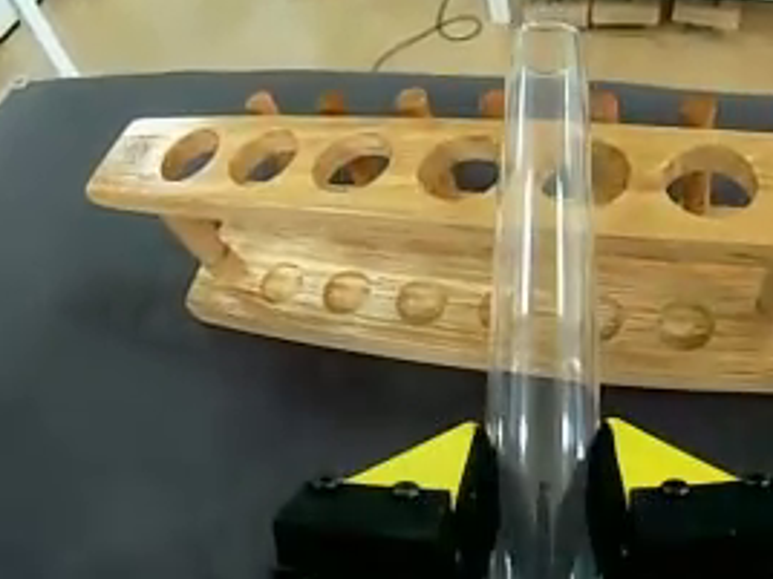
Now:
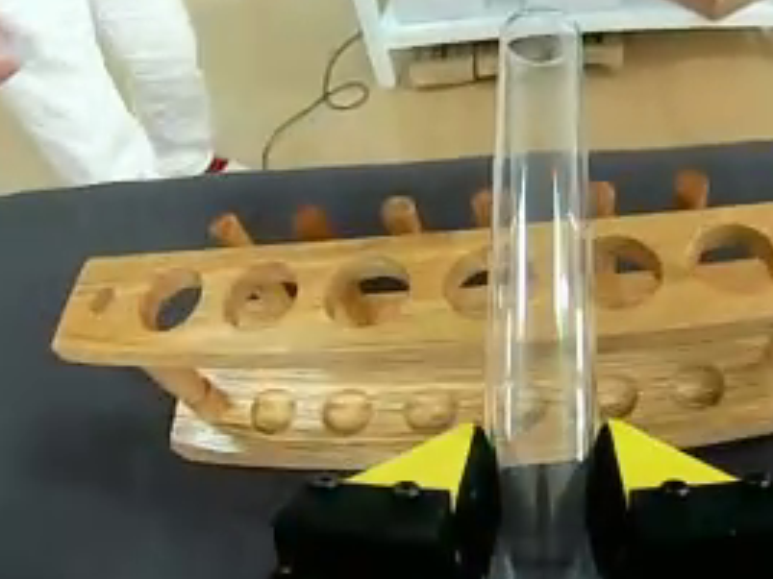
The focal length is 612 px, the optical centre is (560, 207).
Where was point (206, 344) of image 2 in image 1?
[214, 196]
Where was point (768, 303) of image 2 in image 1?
[741, 231]
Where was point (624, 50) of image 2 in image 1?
[740, 16]
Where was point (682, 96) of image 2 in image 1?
out of view
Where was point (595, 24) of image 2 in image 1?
out of view
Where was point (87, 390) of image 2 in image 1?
[128, 251]
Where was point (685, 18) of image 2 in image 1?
out of view
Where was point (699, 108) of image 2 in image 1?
out of view
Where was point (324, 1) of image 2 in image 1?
out of view
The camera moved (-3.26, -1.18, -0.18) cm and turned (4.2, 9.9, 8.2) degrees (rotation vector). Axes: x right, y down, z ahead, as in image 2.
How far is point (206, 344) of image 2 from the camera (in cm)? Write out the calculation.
Match in image 1: (214, 196)
Lens distortion: too large to triangulate
Depth by eye ≈ 13.3 cm
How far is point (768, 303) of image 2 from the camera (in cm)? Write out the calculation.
Match in image 1: (741, 231)
Lens distortion: too large to triangulate
Depth by eye ≈ 13.3 cm
